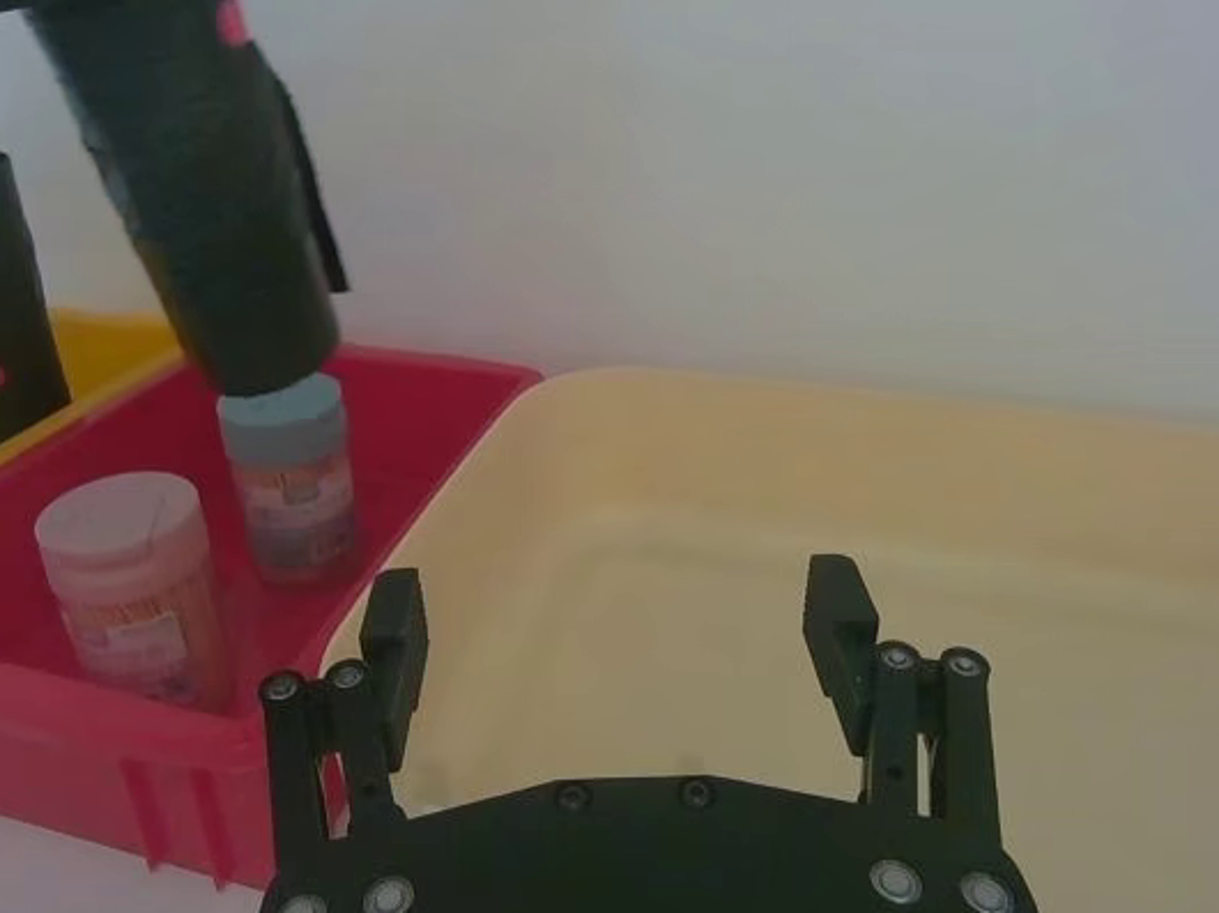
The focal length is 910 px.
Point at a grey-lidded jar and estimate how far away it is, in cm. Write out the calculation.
Location: (281, 435)
Endpoints: (239, 495), (348, 468)
Size in pixels = √((348 - 239)² + (495 - 468)²) = 112 px
Actual size ≈ 4.5 cm
Distance = focal length × actual size / size in pixels = 910 × 4.5 / 112 = 36.6 cm
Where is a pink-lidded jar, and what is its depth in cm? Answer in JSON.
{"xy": [123, 539], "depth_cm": 28.1}
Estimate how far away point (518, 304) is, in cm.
44.3
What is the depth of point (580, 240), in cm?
41.8
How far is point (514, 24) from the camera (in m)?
0.385
